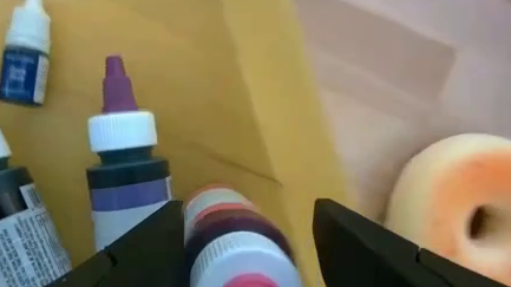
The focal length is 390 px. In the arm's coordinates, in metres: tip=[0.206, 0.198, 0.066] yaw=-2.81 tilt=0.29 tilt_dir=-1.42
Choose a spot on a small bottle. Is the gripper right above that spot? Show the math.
Small bottle: at (230, 240)
Going straight down, the gripper lands at: (259, 224)
Gap right in the picture ~ -0.010 m
Gap up in the picture ~ 0.000 m
Picture right, in the arm's axes = (cos(yaw), sin(yaw)) = (cos(-2.81), sin(-2.81)) = (-0.946, -0.326)
Picture up, in the arm's axes = (-sin(yaw), cos(yaw)) = (0.326, -0.946)
Move = gap right * picture right + gap up * picture up = -0.010 * (-0.946, -0.326) + 0.000 * (0.326, -0.946) = (0.009, 0.003) m
Target = tip + move = (0.206, 0.198) + (0.009, 0.003) = (0.215, 0.201) m
Length of the move = sqrt(0.009**2 + 0.003**2) = 0.009 m
Lined up (within 0.02 m)? 0.009 < 0.02, so yes
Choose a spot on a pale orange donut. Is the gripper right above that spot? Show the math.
Pale orange donut: at (477, 212)
Going straight down, the gripper lands at: (259, 224)
Gap right in the picture ~ 0.119 m
Gap up in the picture ~ -0.013 m (measured in the arm's xy plane; from this camera angle, the point appears above the landing spot)
Picture right, in the arm's axes = (cos(yaw), sin(yaw)) = (cos(-2.81), sin(-2.81)) = (-0.946, -0.326)
Picture up, in the arm's axes = (-sin(yaw), cos(yaw)) = (0.326, -0.946)
Move = gap right * picture right + gap up * picture up = 0.119 * (-0.946, -0.326) + (-0.013) * (0.326, -0.946) = (-0.117, -0.026) m
Target = tip + move = (0.206, 0.198) + (-0.117, -0.026) = (0.089, 0.172) m
Length of the move = sqrt((-0.117)**2 + (-0.026)**2) = 0.120 m
Lined up (within 0.02 m)? 0.120 >= 0.02, so no
